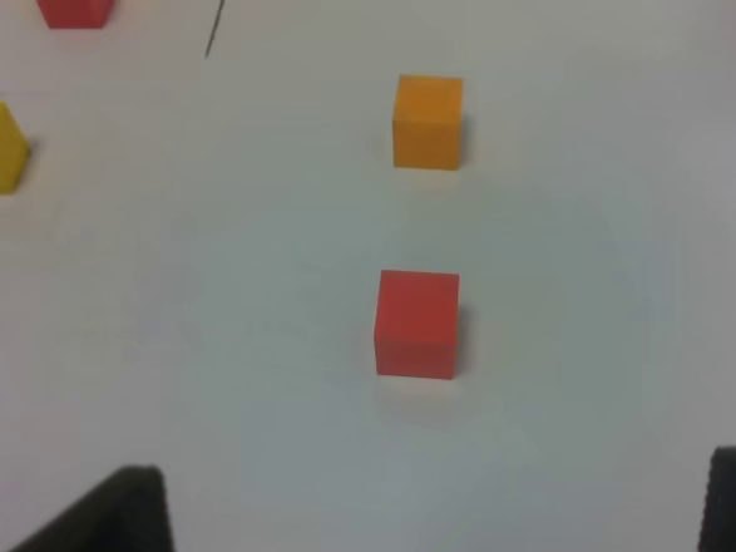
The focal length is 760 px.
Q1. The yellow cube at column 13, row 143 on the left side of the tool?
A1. yes

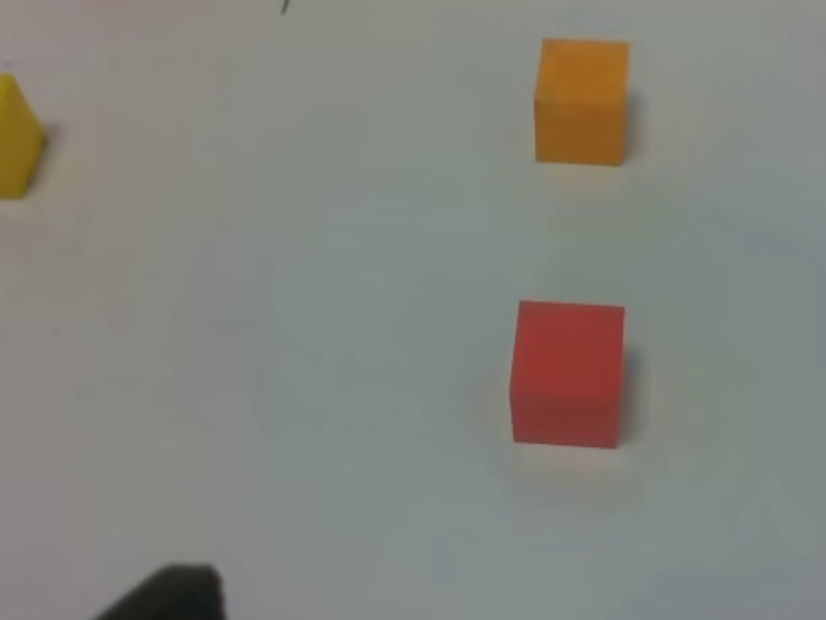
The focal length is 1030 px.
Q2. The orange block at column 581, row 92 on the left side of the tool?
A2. no

